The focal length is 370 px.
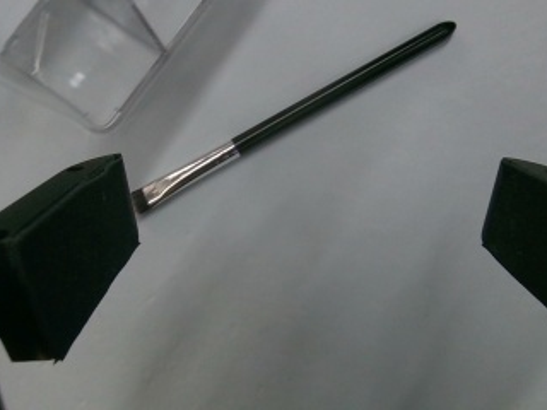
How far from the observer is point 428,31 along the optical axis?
0.501 feet

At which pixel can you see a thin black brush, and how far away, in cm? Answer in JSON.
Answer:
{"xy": [294, 110], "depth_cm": 15.1}

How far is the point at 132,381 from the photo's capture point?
0.146 m

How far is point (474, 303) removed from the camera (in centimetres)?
14.4

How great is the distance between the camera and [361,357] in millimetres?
143

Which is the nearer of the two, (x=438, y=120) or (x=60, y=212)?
(x=60, y=212)

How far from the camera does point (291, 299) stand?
0.147 m

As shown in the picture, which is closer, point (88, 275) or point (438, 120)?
point (88, 275)

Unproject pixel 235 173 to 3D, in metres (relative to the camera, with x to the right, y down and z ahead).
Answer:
(-0.016, -0.013, 0.152)

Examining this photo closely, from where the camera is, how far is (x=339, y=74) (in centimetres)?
15.5

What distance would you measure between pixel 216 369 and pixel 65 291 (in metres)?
0.092

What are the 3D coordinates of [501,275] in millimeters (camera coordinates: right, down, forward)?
(92, 28, 144)

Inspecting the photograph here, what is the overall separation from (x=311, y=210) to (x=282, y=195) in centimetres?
1.3

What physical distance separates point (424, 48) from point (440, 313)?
10.9 cm

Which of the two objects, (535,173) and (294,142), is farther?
(294,142)

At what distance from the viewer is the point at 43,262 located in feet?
0.209

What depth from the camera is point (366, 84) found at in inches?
6.05

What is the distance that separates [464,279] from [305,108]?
0.094 metres
